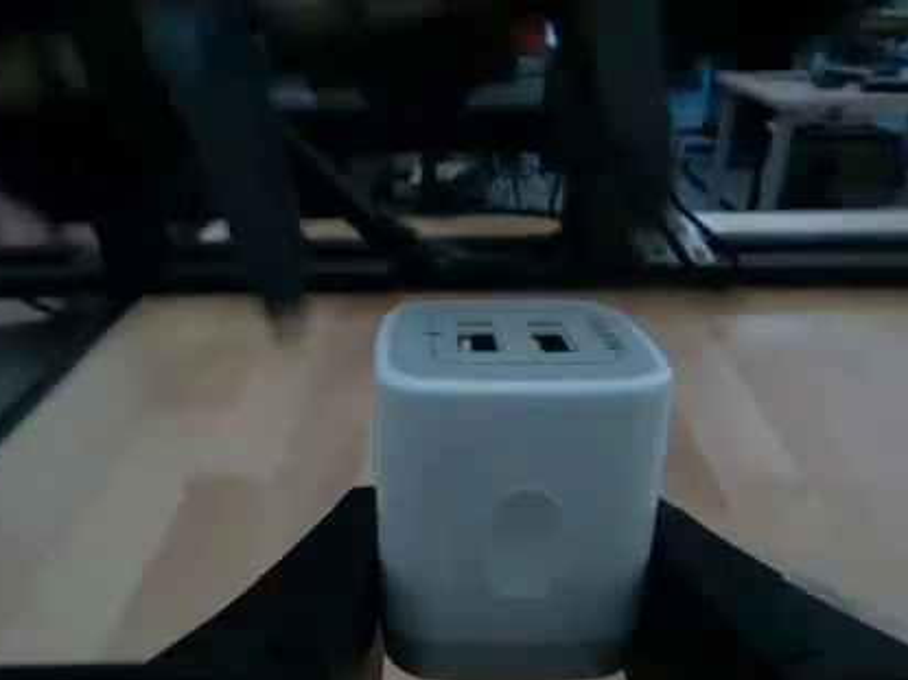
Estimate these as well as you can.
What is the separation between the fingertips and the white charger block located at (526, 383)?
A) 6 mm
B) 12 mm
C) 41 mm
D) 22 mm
C)
